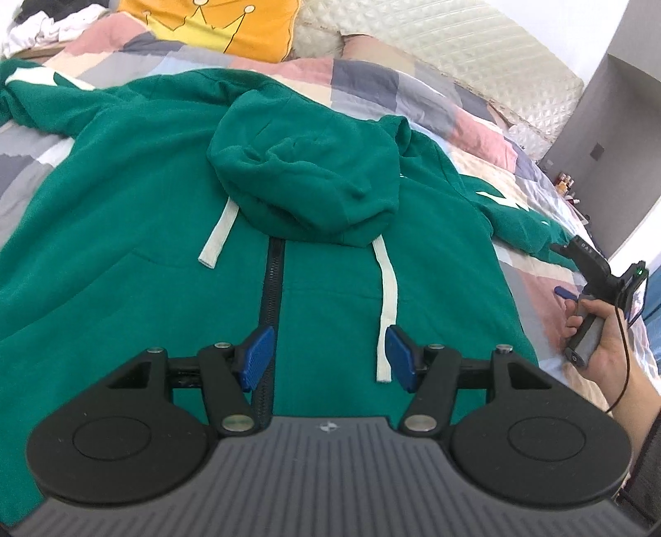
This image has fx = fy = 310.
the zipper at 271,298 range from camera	24.6 centimetres
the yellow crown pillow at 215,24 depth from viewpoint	65.6 centimetres
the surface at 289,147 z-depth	31.9 centimetres
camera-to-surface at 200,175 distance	31.3 centimetres
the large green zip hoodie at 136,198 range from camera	25.2 centimetres
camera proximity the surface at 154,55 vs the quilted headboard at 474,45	the surface at 154,55
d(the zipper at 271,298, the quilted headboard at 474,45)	116.3 centimetres
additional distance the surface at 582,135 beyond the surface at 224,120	67.5 centimetres
